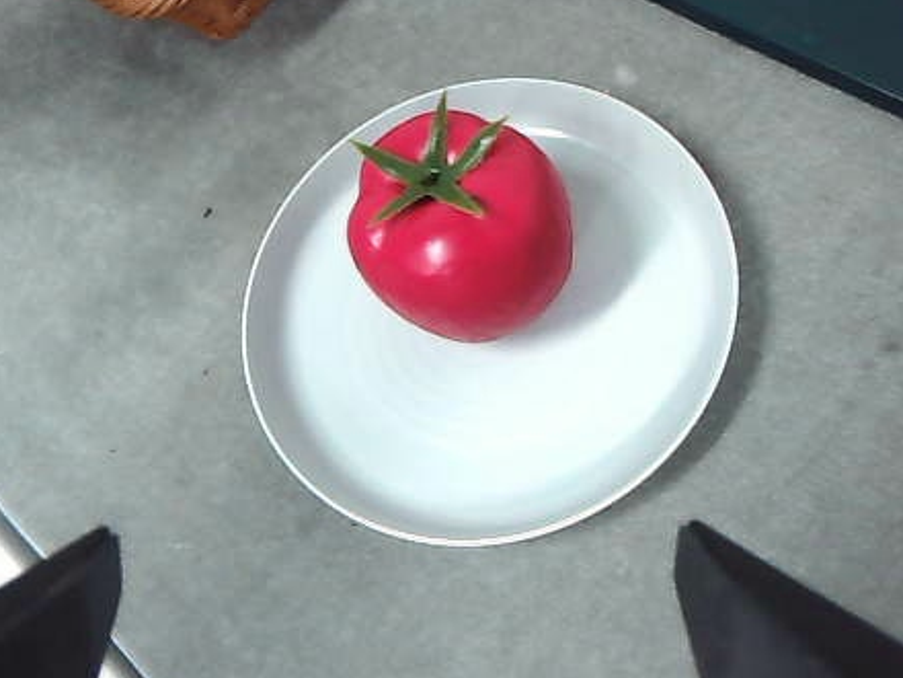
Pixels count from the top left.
- Quick check: fingertips to the plate near x=546, y=438, along the approach axis, how far, in cm?
- approximately 18.9 centimetres
- The plate near x=546, y=438 sideways from the fingers: how far, in cm?
- 5.3 centimetres to the right
